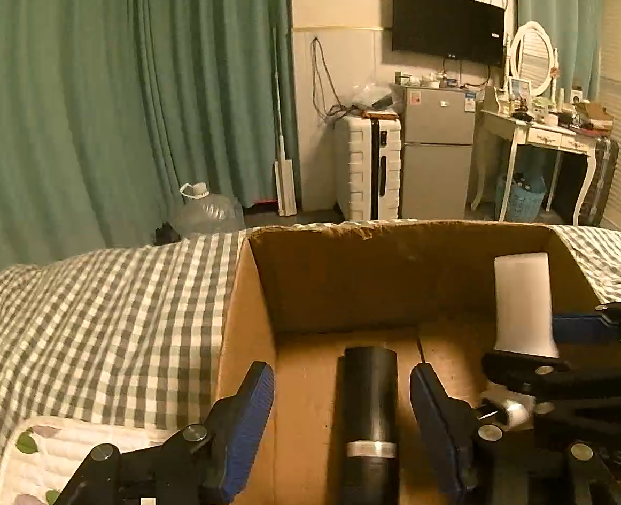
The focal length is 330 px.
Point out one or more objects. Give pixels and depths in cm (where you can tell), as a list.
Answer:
- bed (86, 327): 27.9 cm
- bottle (522, 306): 14.4 cm
- white suitcase (367, 168): 157.1 cm
- quilted flowered spread (27, 461)
- white dressing table (540, 135): 139.7 cm
- black remote (366, 445): 17.8 cm

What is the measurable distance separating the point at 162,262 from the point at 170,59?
1849 millimetres

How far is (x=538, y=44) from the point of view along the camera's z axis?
1411 mm

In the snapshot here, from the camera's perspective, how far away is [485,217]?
1862 millimetres

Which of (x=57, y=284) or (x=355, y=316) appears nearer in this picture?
(x=355, y=316)

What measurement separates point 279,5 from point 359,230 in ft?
6.371

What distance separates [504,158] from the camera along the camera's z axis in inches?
65.20

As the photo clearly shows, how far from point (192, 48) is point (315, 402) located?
2.061 m

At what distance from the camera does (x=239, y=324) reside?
0.159 m

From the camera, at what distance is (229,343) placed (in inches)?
5.51

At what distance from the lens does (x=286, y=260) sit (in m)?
0.203

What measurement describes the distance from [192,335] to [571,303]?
0.978ft

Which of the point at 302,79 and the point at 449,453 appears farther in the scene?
the point at 302,79

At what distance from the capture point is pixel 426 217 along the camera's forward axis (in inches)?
68.82

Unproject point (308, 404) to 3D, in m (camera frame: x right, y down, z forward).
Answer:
(-0.003, 0.109, 0.220)

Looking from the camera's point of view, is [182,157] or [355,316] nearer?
[355,316]

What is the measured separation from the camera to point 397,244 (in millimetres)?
201

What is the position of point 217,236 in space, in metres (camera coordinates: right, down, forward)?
(-0.118, -0.022, 0.409)
